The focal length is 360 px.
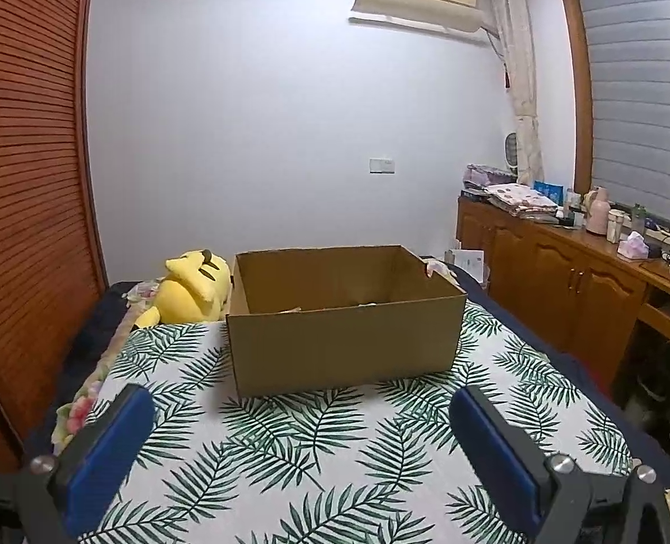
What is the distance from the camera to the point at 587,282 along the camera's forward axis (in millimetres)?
1320

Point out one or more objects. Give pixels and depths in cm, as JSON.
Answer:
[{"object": "leaf-print sheet", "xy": [307, 486], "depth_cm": 30.3}, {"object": "open brown cardboard box", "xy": [344, 333], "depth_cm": 42.1}, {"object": "wooden cabinet", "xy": [571, 273], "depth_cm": 141.9}, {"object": "yellow plush toy", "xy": [191, 287], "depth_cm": 103.9}]

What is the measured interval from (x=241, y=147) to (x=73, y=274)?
1370mm

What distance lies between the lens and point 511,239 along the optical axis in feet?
6.208

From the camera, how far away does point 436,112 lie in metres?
2.194

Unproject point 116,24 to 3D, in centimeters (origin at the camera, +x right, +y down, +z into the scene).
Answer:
(-133.7, -162.3, 151.5)

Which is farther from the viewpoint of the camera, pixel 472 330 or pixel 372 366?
pixel 472 330

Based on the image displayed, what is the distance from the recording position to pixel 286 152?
2087mm

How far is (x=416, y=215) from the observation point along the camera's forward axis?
2.430 m

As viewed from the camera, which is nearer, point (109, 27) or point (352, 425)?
point (352, 425)

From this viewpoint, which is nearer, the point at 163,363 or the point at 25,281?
the point at 163,363

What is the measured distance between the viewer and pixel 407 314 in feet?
1.422

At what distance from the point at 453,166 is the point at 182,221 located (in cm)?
188.4

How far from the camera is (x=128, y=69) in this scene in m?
1.655

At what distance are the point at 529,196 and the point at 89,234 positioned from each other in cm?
219.8

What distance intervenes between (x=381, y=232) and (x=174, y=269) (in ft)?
5.349

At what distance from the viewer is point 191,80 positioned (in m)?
1.793

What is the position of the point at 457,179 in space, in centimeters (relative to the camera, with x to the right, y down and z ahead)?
(89.6, -67.3, 239.5)
